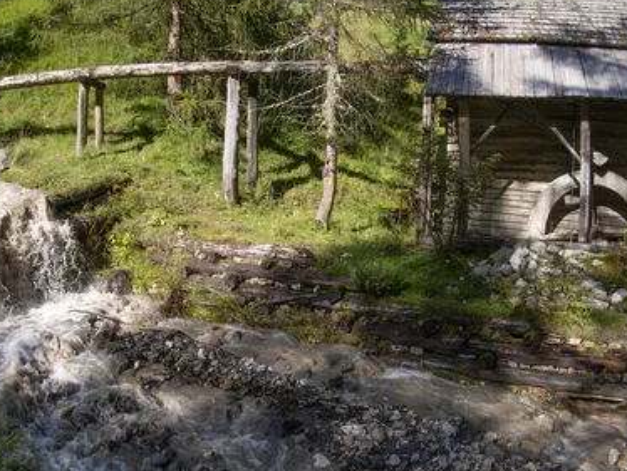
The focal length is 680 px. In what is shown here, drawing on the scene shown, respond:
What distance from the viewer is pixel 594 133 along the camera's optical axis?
1490cm

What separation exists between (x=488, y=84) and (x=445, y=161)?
1.85 m

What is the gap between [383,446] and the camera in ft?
24.9

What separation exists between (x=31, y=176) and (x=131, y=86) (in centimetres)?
545

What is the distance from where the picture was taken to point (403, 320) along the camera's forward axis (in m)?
10.2

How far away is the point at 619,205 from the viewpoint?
49.8 feet

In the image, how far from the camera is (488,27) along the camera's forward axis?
1398cm

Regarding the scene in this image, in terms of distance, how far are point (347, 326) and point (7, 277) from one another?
17.6 ft

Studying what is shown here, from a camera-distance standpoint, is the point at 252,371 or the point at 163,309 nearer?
the point at 252,371

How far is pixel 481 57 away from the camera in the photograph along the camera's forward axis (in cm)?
1343

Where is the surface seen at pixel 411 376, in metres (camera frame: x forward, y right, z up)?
(9.38, 1.36, -1.96)

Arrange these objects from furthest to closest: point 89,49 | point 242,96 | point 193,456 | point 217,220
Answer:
point 89,49, point 242,96, point 217,220, point 193,456

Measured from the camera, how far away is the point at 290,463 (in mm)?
7336

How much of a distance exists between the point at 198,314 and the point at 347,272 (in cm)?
252

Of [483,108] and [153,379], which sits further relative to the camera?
[483,108]

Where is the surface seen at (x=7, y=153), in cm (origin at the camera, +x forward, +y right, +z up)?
(1658, -754, 202)

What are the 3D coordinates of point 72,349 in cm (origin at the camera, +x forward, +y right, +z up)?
(903, -327, -155)

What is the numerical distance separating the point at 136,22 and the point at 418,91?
971 cm

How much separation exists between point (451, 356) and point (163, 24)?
11416mm

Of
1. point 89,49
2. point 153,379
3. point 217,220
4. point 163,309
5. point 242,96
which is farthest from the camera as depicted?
point 89,49

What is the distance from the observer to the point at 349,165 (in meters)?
17.6

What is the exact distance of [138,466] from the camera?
697 centimetres
